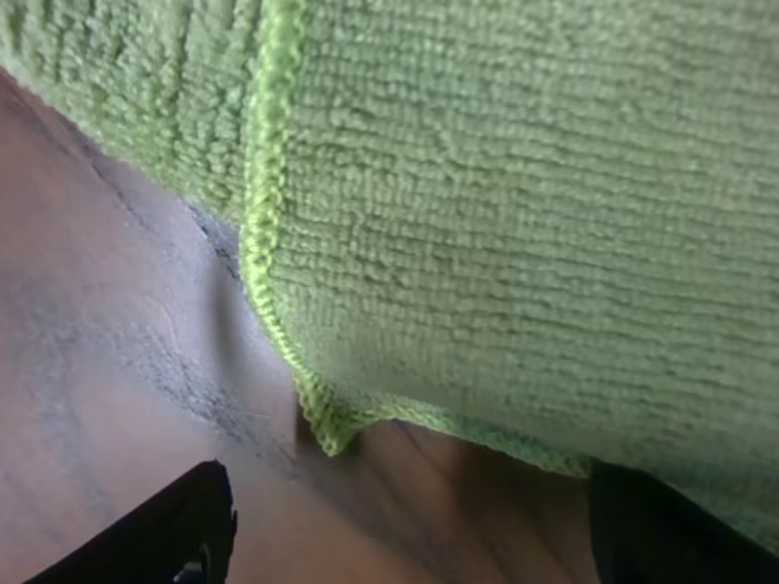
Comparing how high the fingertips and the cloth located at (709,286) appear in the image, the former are lower.
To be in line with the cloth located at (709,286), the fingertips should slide 3.9 cm to the right.
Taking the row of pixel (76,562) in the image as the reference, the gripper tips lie above it.
